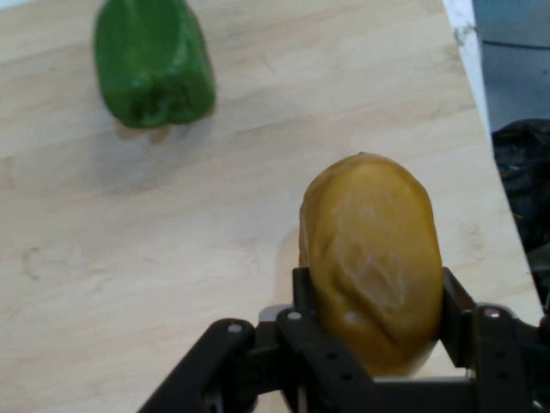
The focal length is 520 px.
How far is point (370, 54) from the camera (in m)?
0.358
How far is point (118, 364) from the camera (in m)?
0.328
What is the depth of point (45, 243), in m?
0.351
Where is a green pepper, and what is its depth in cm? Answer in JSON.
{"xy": [153, 61], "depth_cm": 29.5}
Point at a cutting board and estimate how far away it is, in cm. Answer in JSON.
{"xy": [257, 189], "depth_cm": 34.6}
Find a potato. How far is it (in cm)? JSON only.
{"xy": [371, 257], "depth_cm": 15.9}
